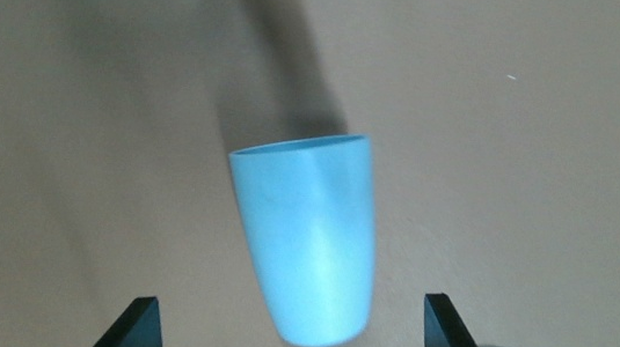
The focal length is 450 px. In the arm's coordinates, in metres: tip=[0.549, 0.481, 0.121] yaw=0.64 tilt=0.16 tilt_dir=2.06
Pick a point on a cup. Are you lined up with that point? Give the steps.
Cup: at (303, 190)
Going straight down, the gripper lands at: (296, 268)
Gap right in the picture ~ 0.003 m
Gap up in the picture ~ 0.038 m
Picture right, in the arm's axes = (cos(yaw), sin(yaw)) = (cos(0.64), sin(0.64)) = (0.802, 0.597)
Picture up, in the arm's axes = (-sin(yaw), cos(yaw)) = (-0.597, 0.802)
Move = gap right * picture right + gap up * picture up = 0.003 * (0.802, 0.597) + 0.038 * (-0.597, 0.802) = (-0.020, 0.032) m
Goal = tip + move = (0.549, 0.481) + (-0.020, 0.032) = (0.529, 0.513) m
Distance to move = sqrt((-0.020)**2 + 0.032**2) = 0.038 m
Lined up (within 0.02 m)? 0.038 >= 0.02, so no
